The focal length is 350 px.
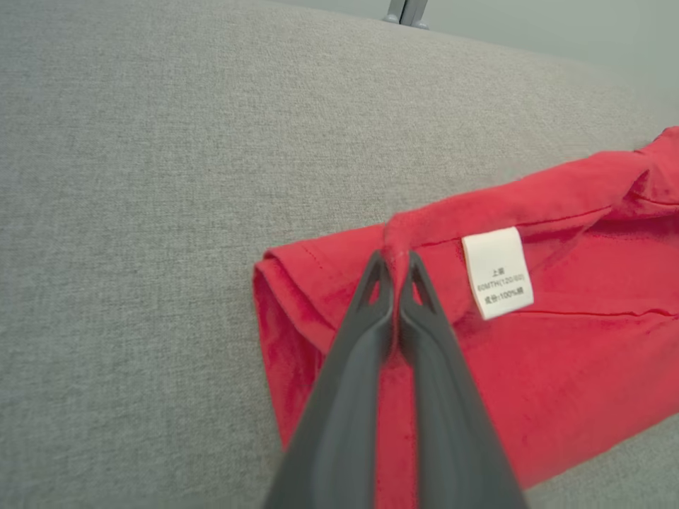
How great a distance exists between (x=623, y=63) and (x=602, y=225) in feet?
3.15

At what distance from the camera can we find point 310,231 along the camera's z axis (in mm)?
172

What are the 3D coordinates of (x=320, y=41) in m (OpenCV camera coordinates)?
(-0.015, -0.177, 0.279)

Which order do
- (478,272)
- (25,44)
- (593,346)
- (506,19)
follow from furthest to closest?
(506,19), (25,44), (593,346), (478,272)

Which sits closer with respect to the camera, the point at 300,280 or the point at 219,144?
the point at 300,280

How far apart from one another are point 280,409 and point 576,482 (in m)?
0.14

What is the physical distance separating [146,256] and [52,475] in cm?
7.9

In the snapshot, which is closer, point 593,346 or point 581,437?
point 581,437

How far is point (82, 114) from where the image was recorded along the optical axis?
189 millimetres

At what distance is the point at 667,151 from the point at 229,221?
281 millimetres

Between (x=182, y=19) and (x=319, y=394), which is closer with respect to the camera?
(x=319, y=394)

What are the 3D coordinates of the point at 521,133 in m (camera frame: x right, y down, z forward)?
(0.146, -0.098, 0.256)

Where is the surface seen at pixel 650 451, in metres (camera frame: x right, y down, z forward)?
(0.160, 0.103, 0.155)

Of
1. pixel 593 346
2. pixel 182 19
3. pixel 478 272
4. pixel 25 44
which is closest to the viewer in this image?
pixel 478 272

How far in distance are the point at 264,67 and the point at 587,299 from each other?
0.25m

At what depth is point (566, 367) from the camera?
153 millimetres

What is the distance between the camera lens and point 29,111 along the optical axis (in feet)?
0.61

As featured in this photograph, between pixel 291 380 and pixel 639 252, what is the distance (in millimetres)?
239

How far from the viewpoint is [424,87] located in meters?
0.27

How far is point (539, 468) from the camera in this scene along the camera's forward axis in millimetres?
130

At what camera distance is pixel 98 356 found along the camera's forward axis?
132 mm

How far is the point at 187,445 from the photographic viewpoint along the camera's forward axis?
0.12 metres

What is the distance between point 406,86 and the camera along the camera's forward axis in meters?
0.26
